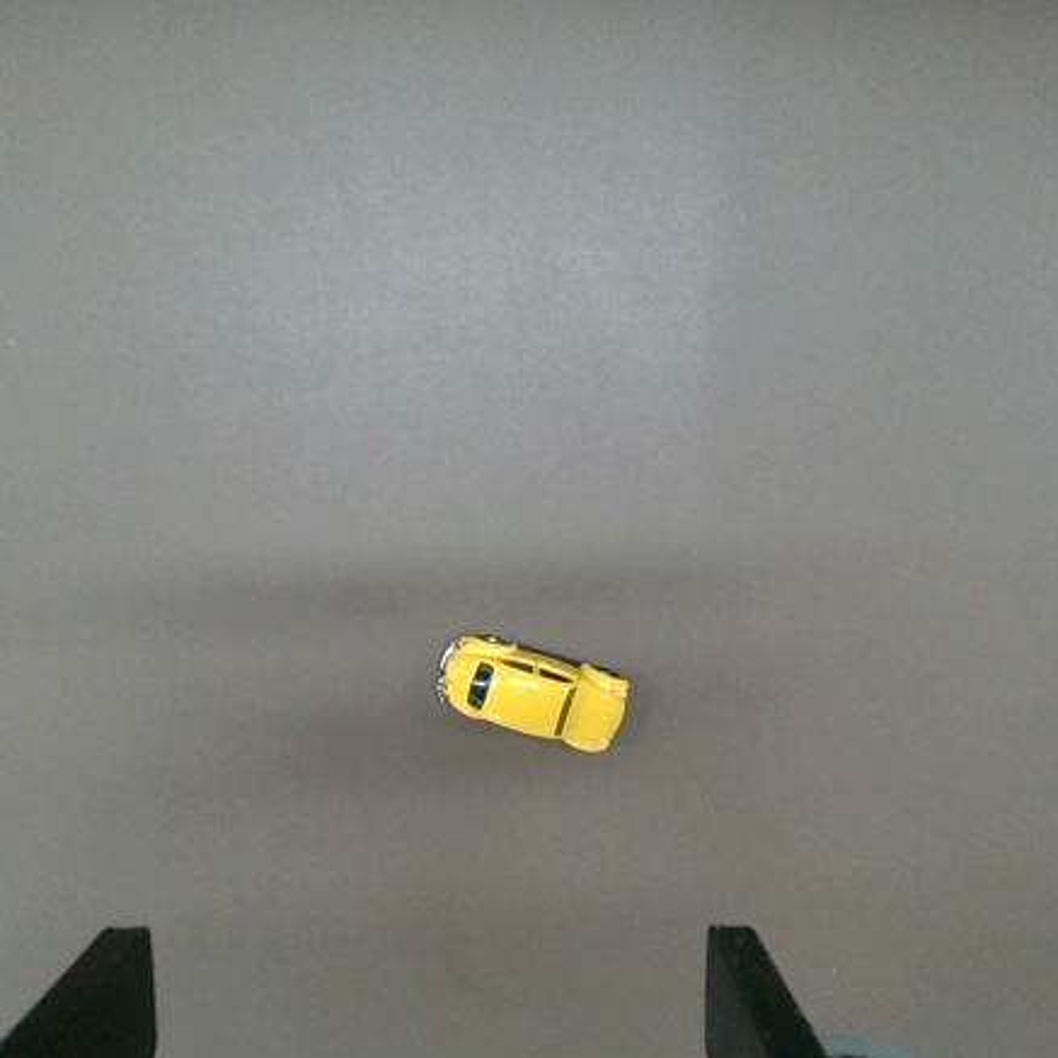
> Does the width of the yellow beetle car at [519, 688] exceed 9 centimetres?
nope
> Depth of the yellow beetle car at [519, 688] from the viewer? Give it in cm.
51.6
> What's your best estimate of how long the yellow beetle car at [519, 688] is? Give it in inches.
4.2
